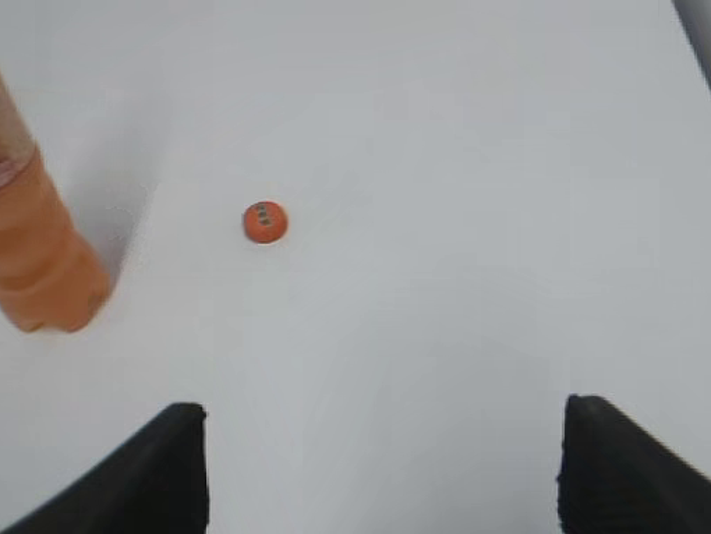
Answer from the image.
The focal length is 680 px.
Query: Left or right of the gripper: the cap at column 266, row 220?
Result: left
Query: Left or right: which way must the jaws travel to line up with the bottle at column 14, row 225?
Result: left
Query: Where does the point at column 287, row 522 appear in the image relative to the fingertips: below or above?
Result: below
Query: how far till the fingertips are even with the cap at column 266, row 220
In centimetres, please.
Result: 34.9 centimetres
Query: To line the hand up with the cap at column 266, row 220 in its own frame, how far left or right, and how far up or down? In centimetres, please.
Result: 7.6 centimetres left, then 6.4 centimetres down
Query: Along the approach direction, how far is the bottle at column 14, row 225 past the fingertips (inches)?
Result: 10.0 inches
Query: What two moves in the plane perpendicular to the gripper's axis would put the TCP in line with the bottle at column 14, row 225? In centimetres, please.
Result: 19.2 centimetres left, then 3.7 centimetres down
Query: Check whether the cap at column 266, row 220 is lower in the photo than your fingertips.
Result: no
